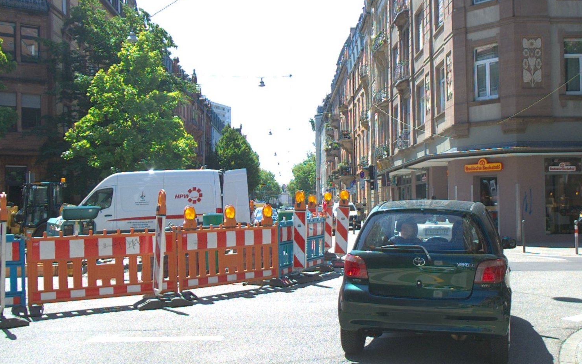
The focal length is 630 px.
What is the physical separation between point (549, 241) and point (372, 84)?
29.1m

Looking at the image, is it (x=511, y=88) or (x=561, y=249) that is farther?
(x=511, y=88)

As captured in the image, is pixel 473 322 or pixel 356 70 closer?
pixel 473 322

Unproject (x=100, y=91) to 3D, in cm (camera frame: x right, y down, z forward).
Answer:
(-854, -385, 2865)

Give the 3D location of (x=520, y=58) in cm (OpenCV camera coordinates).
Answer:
(840, -431, 2303)

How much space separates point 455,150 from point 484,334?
18.7 m

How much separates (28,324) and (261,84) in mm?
32933

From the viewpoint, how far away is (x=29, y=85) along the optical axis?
34839 mm

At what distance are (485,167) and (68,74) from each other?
27072 mm

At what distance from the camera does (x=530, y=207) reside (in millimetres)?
22707

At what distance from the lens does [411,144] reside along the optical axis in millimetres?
33093

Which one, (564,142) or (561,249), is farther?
(564,142)

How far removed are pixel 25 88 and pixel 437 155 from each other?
23.0 meters

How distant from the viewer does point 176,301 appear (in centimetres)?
962

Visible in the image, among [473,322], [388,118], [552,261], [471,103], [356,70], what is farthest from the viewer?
[356,70]

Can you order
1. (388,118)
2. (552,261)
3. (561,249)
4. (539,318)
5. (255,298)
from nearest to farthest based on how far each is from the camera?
(539,318)
(255,298)
(552,261)
(561,249)
(388,118)

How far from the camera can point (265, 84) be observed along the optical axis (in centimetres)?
4037

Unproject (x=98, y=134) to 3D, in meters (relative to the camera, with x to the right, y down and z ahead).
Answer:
(-8.51, -2.02, 28.26)

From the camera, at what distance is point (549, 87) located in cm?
2287

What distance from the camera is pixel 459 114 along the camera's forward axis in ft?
80.6

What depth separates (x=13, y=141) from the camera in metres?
34.4

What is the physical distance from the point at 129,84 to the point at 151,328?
23.9 m

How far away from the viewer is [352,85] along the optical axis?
6287cm
